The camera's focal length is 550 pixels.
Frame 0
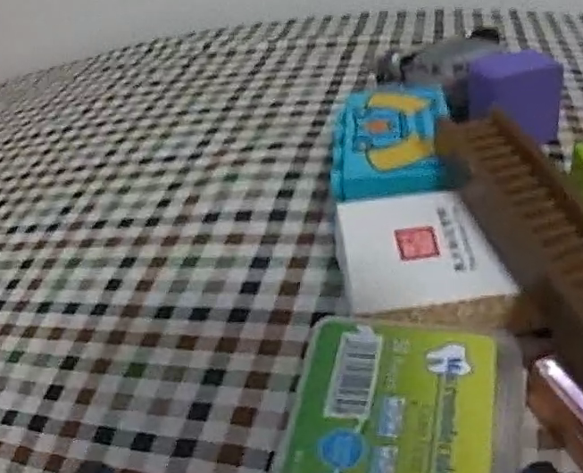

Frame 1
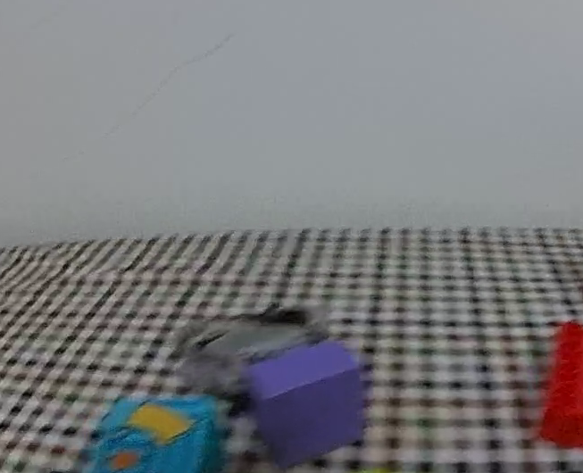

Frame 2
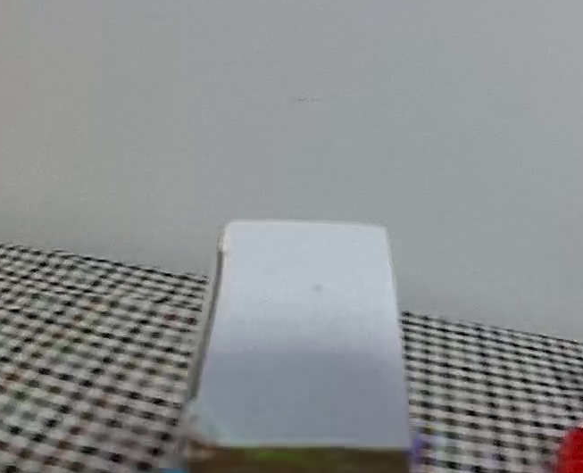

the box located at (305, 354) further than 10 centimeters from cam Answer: no
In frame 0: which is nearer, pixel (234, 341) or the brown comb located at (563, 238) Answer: the brown comb located at (563, 238)
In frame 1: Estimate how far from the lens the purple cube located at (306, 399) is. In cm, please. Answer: 18.4 centimeters
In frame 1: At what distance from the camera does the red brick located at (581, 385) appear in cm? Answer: 19.0 centimeters
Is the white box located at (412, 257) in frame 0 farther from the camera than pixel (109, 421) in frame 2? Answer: no
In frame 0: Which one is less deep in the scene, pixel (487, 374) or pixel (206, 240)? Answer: pixel (487, 374)
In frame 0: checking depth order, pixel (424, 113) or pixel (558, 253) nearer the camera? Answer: pixel (558, 253)
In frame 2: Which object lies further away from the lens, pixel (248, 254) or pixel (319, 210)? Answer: pixel (319, 210)
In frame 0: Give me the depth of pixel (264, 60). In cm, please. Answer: 33.9 centimeters
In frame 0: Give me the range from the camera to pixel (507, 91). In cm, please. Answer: 19.8 centimeters
